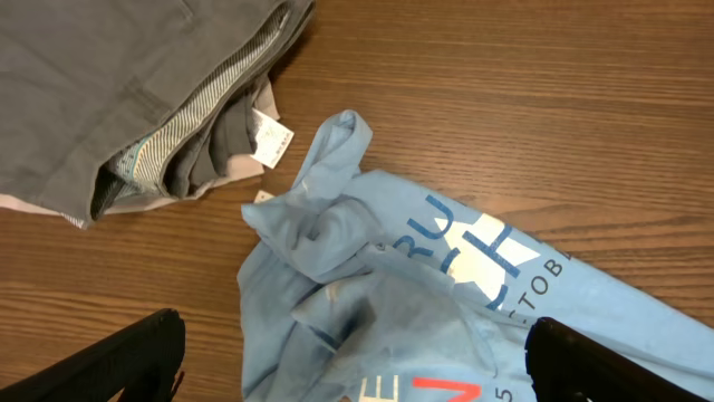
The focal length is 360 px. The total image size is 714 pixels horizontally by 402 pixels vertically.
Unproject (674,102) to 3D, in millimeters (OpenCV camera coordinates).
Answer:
(271, -85, 307)

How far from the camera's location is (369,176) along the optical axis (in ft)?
0.991

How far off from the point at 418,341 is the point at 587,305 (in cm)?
14.4

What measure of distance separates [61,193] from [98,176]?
23 mm

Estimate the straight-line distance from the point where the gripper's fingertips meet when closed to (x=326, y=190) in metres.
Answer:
0.209

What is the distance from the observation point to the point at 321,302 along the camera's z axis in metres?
0.291

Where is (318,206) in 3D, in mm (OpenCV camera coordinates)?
(-33, 3, 297)

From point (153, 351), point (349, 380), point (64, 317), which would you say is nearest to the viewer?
point (153, 351)

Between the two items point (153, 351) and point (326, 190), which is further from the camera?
point (326, 190)

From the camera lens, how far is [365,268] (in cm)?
29.4

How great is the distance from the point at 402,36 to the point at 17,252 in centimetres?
40.2

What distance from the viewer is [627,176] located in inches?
11.95

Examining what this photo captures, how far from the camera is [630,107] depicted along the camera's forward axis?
0.309m

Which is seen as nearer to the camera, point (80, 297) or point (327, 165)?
point (327, 165)

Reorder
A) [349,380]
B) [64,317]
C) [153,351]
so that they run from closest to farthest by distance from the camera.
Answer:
[153,351]
[349,380]
[64,317]

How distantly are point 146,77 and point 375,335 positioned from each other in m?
0.250

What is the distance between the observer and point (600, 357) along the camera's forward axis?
0.230 feet

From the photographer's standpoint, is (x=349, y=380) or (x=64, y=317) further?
(x=64, y=317)

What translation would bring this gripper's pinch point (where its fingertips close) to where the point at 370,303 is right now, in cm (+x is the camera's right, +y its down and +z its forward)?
(1.1, 4.6, 19.1)

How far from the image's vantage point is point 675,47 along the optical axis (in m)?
0.311

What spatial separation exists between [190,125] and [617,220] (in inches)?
13.47

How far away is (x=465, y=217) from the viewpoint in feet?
0.993

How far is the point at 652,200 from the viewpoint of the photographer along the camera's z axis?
30.1 centimetres

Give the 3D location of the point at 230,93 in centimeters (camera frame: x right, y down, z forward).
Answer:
(-9.1, -7.7, 25.6)

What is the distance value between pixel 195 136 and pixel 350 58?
0.508ft

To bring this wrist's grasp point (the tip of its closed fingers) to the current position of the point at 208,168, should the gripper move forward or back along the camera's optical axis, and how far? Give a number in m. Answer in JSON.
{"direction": "forward", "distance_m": 0.168}

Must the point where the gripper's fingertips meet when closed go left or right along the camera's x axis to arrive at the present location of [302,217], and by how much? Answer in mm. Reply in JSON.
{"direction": "left", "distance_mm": 44}
